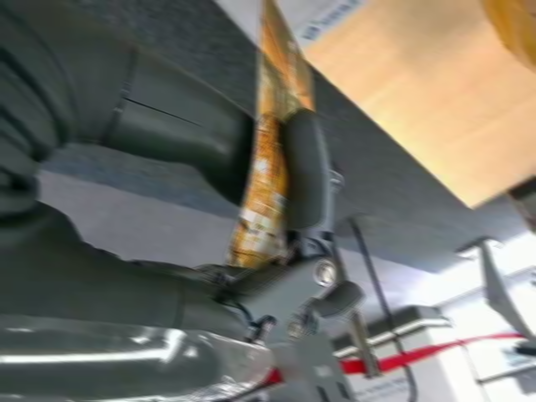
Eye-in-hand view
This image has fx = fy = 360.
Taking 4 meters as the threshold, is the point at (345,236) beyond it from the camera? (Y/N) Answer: N.
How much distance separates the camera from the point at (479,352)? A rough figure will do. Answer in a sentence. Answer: I'd estimate 5.2 meters.
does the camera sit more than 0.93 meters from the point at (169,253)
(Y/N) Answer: Y.
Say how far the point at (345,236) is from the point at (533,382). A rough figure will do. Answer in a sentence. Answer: The distance is about 4.2 meters.
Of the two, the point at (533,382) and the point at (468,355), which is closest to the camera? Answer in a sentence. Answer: The point at (533,382) is nearer the lens.
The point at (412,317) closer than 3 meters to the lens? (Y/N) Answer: N.
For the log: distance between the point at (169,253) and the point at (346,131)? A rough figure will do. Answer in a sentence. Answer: It's about 1.2 meters.
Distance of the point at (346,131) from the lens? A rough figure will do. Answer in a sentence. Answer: It's about 1.5 meters away.
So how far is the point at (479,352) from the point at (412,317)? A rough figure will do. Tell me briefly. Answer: About 1.3 meters, straight-line.
